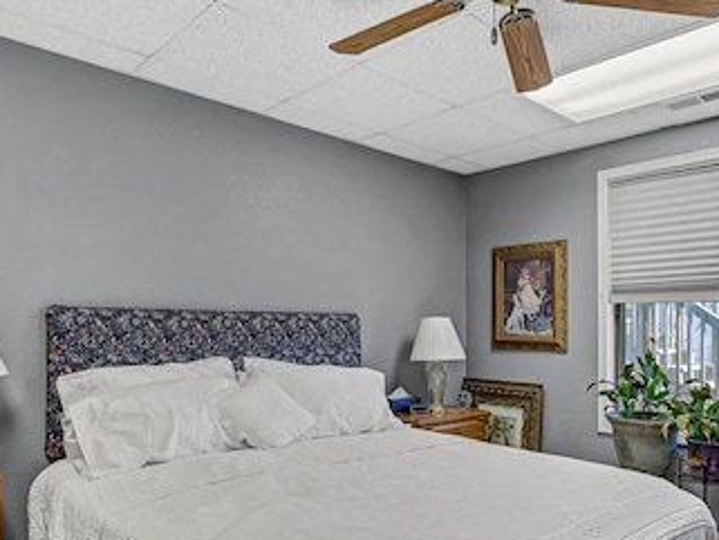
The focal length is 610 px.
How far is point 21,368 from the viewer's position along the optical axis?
2.99m

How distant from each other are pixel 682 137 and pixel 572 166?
80 cm

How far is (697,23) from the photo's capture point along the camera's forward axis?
241cm

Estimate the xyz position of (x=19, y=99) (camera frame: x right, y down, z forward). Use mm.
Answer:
(-1481, -737, 3111)

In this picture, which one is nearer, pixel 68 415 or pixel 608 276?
pixel 68 415

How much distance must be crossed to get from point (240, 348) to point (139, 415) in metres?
0.94

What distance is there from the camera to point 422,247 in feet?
15.3

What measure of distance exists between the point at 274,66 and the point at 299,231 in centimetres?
113

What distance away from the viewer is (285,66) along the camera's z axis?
3103 millimetres

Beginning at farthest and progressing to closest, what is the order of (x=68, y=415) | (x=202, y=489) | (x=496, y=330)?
(x=496, y=330) → (x=68, y=415) → (x=202, y=489)

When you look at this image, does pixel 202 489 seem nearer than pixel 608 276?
Yes

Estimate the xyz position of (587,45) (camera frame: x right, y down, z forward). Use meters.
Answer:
(1.03, -0.99, 2.68)

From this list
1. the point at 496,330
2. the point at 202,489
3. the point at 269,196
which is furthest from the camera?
the point at 496,330

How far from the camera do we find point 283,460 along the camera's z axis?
102 inches

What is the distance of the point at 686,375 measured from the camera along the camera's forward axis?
11.6ft

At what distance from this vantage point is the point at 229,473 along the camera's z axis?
242cm

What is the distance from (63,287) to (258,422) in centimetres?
113

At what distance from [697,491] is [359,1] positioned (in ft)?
10.4

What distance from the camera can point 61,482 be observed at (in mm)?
2548

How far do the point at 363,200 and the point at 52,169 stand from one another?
1850mm

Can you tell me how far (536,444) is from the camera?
13.7ft

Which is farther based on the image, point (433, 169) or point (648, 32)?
point (433, 169)

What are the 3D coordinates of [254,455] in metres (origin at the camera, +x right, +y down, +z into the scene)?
(-0.44, 0.82, 2.67)
